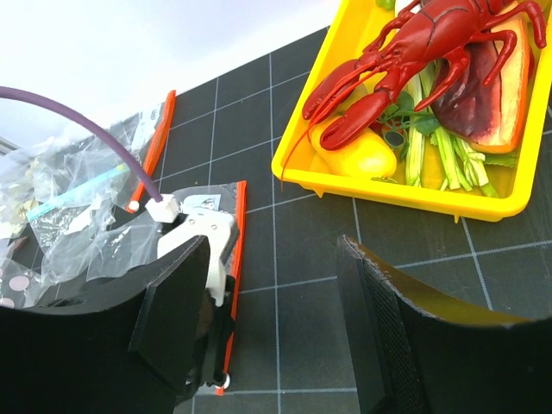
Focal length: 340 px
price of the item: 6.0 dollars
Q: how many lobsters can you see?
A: there's one lobster.
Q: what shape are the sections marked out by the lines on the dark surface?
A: they look square.
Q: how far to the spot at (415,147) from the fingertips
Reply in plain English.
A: From the end effector fingertips to the spot at (415,147) it is 27.2 centimeters.
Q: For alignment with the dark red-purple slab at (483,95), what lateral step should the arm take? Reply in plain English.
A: Relative to the jaws, the side-to-side position of the dark red-purple slab at (483,95) is 18.9 centimeters to the right.
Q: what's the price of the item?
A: 6.0 dollars
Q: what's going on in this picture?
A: a gripper is over a dark surface with a grid of pale lines, with a yellow bin holding a red lobster and other food-like items on one side and clear plastic bags on the other.
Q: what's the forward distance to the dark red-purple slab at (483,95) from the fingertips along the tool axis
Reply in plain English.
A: The approach depth from the fingertips to the dark red-purple slab at (483,95) is about 19.2 centimeters.
